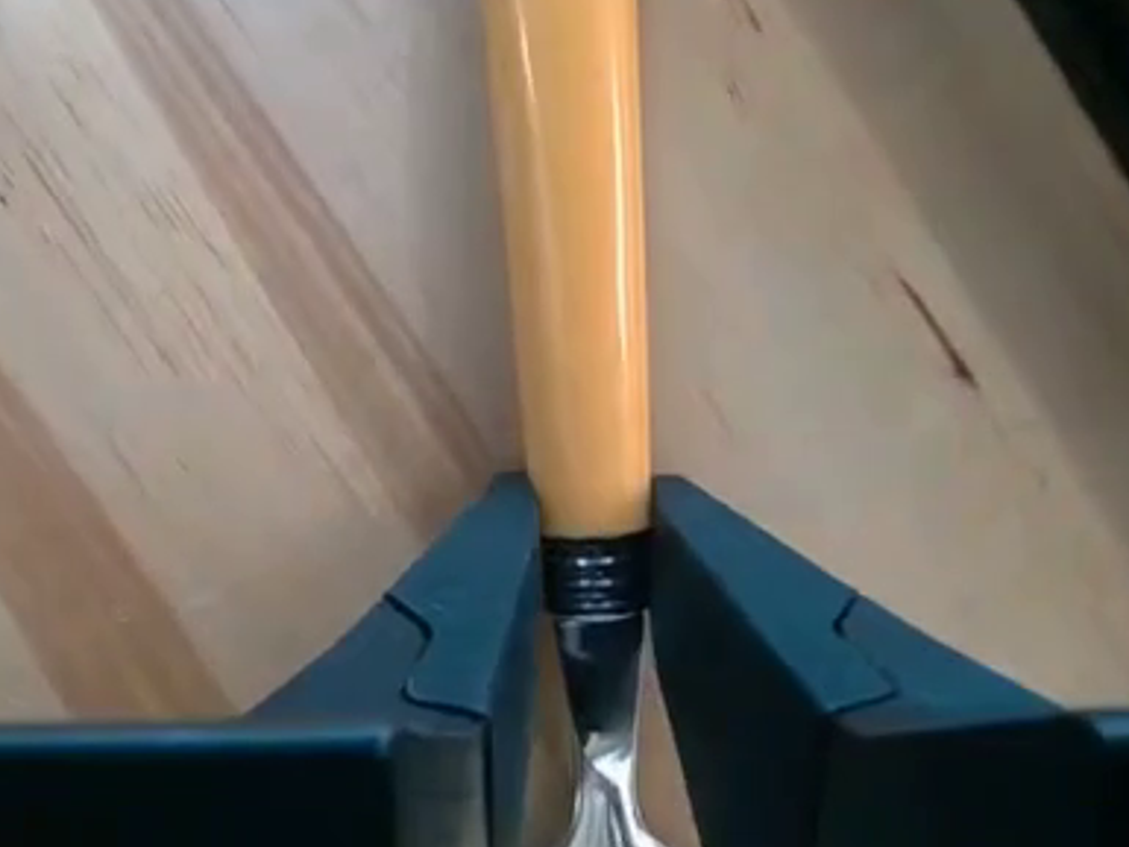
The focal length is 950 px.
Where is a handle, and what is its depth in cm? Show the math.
Pixel: (541, 109)
Opposite edges: (502, 181), (640, 177)
Span in the image = √((640 − 502)² + (181 − 177)²) = 138 px
True span ≈ 1.4 cm
Distance from the camera = focal length × true span ÷ span in the image = 950 × 1.4 ÷ 138 = 9.6 cm
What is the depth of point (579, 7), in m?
0.089
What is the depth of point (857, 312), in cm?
10.2
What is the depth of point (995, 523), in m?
0.103
